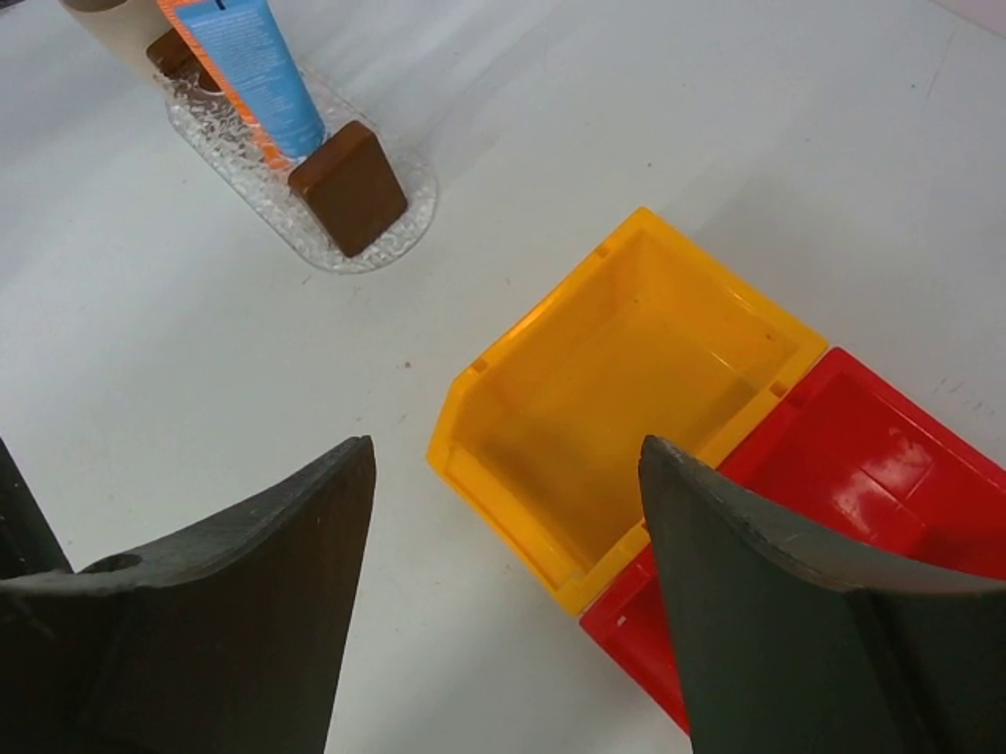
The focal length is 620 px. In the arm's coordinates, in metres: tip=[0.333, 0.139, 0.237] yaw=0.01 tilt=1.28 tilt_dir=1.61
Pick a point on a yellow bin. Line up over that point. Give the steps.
Yellow bin: pixel (651, 341)
Where the gripper would land: (551, 546)
Gap right in the picture ≈ 0.064 m
Gap up in the picture ≈ 0.126 m
Picture right, in the arm's axes = (cos(yaw), sin(yaw)) = (cos(0.01), sin(0.01)) = (1.000, 0.010)
Picture up, in the arm's axes = (-sin(yaw), cos(yaw)) = (-0.010, 1.000)
Move = gap right × picture right + gap up × picture up = 0.064 × (1.000, 0.010) + 0.126 × (-0.010, 1.000) = (0.063, 0.127) m
Goal = tip + move = (0.333, 0.139) + (0.063, 0.127) = (0.396, 0.266) m
Length of the move = √(0.063² + 0.127²) = 0.142 m
Lined up already (within 0.02 m)? 0.142 ≥ 0.02, so no
